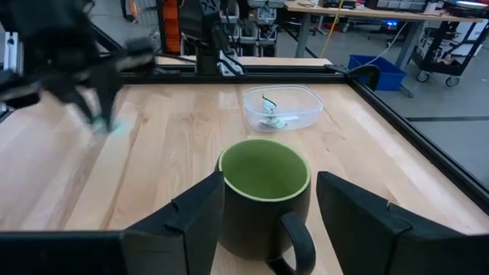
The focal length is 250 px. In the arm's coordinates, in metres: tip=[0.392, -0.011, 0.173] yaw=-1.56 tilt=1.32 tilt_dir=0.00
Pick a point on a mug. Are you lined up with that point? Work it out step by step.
Mug: at (265, 170)
Where the gripper would land if lowered straight down: below the image
Error right in the image ≈ 0.016 m
Error up in the image ≈ 0.120 m
Image right, in the arm's axes = (cos(yaw), sin(yaw)) = (cos(-1.56), sin(-1.56)) = (0.011, -1.000)
Image up, in the arm's axes = (-sin(yaw), cos(yaw)) = (1.000, 0.011)
Move = error right × image right + error up × image up = 0.016 × (0.011, -1.000) + 0.120 × (1.000, 0.011) = (0.120, -0.015) m
New position = tip + move = (0.392, -0.011) + (0.120, -0.015) = (0.512, -0.026) m
Distance to move = √(0.120² + (-0.015)²) = 0.121 m
Lined up (within 0.02 m)? 0.121 ≥ 0.02, so no
